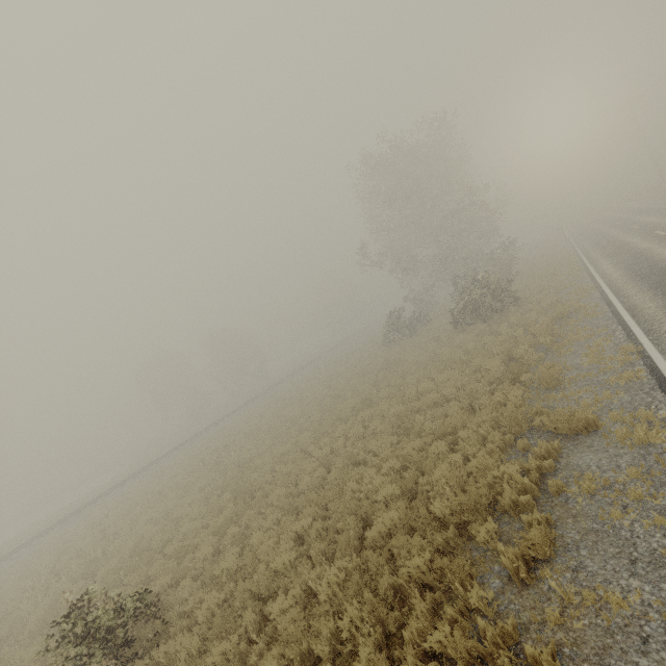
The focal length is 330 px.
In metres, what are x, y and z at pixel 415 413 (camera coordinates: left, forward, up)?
(-3.08, 12.41, -3.00)

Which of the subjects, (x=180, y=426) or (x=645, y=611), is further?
(x=180, y=426)

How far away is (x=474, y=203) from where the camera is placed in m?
28.2

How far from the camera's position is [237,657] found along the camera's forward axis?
6020 millimetres

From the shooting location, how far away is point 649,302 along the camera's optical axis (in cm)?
1124

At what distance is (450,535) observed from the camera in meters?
6.23

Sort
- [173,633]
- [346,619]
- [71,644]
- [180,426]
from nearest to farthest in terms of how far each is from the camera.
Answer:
1. [346,619]
2. [71,644]
3. [173,633]
4. [180,426]

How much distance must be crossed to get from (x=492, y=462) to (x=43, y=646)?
42.9ft

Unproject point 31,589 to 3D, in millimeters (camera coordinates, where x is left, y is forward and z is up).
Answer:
(12871, 14227, -10959)

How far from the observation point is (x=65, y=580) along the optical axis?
13.5 meters

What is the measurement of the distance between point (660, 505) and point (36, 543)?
3436 cm

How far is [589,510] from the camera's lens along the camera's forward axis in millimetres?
5375

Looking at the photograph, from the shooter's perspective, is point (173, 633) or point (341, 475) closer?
point (173, 633)

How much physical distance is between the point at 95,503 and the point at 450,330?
31.1m

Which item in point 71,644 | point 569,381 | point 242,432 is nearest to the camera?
point 71,644

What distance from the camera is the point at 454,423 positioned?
32.0ft

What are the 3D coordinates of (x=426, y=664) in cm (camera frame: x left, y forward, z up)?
(-125, 448, -446)

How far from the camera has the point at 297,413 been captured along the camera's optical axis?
2269cm

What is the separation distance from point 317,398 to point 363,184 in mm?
21959

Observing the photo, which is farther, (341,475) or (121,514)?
(121,514)
